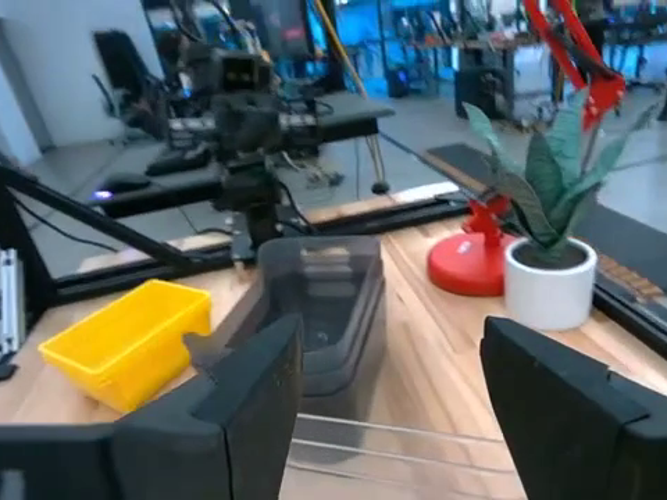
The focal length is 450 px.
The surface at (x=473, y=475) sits 35.1 centimeters from the camera.
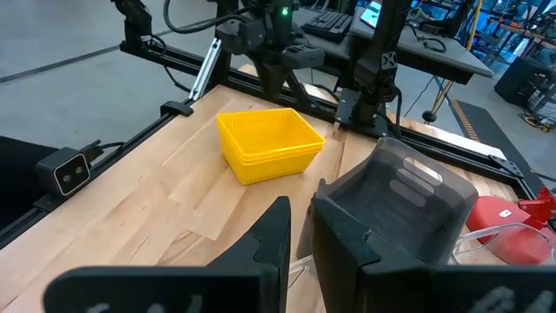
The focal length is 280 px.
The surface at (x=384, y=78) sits 58.1 centimeters from the camera.
